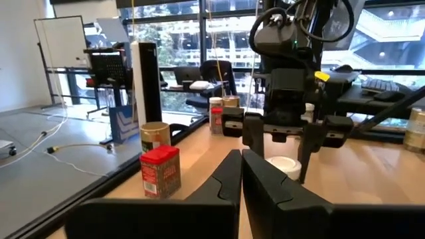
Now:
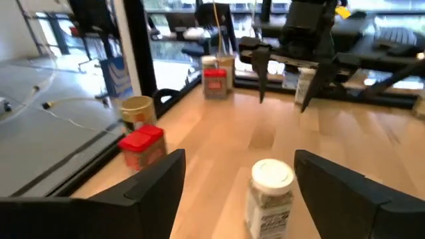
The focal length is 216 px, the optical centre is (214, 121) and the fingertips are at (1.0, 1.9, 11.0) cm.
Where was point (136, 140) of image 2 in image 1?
[155, 154]
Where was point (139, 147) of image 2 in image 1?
[158, 159]
